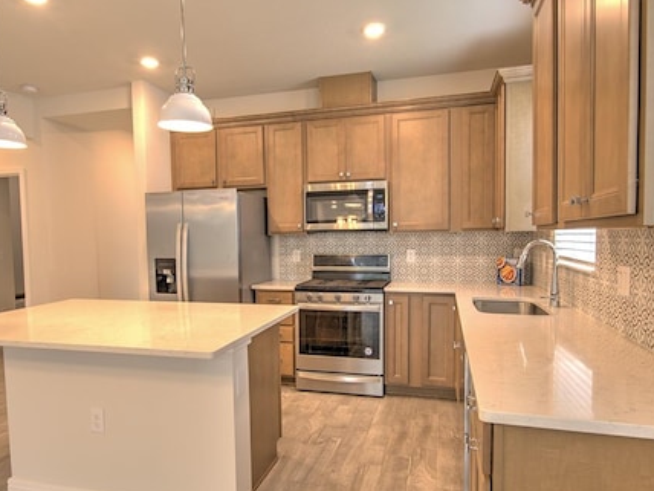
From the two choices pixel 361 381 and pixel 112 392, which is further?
pixel 361 381

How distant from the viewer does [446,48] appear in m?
3.54

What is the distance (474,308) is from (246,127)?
2653mm

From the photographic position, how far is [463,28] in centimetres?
322

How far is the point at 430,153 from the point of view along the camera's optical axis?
385cm

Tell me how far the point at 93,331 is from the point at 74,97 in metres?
3.33

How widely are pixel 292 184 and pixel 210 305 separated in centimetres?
168

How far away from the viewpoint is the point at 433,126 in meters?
3.84

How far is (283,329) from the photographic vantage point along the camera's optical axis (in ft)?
12.7

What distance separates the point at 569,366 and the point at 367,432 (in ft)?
6.00

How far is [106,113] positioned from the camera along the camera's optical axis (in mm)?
4447

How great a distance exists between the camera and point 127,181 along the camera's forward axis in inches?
199

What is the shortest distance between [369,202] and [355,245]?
551mm

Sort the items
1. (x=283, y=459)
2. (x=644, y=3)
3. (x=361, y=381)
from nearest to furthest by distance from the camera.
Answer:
(x=644, y=3) < (x=283, y=459) < (x=361, y=381)

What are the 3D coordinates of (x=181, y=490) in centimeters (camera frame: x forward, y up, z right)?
(208, -116, -69)

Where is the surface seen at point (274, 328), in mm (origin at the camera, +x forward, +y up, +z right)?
(2616, -483, -310)

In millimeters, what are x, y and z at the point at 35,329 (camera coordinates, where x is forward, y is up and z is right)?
(2093, -401, -1387)

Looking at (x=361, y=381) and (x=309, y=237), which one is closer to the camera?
(x=361, y=381)

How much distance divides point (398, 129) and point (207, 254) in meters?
1.94

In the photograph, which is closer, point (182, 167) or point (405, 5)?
point (405, 5)

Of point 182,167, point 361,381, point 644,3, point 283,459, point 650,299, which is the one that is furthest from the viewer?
point 182,167

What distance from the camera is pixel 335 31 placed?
3.20 meters

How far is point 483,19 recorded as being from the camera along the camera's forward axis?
3.09 m
